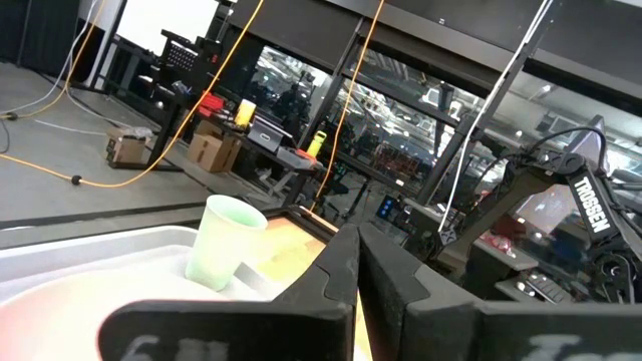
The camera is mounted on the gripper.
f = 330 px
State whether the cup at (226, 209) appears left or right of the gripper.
left
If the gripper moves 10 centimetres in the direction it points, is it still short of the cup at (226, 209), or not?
Yes.
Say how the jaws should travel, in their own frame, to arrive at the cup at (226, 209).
13.8 centimetres to the left, 12.0 centimetres down and 28.8 centimetres forward.
